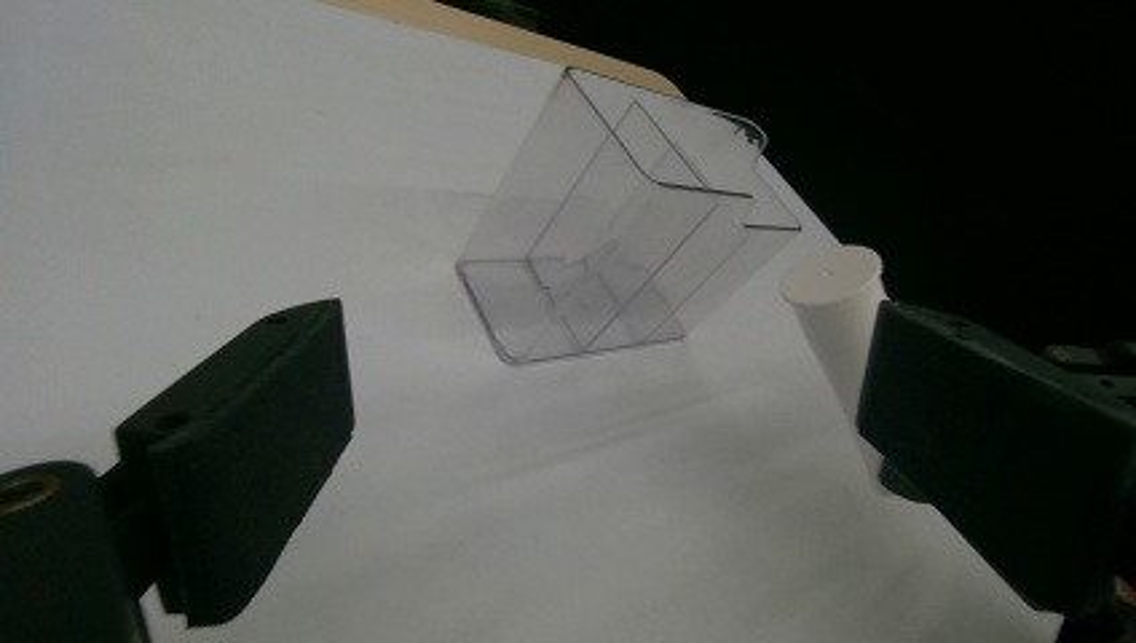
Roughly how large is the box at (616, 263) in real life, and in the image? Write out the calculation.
True span ≈ 13.1 cm
Opposite edges: (561, 357), (706, 110)
Apparent span = √((706 − 561)² + (357 − 110)²) = 286 px
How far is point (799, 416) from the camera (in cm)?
33.9
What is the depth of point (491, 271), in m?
0.255
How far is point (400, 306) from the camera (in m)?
0.235
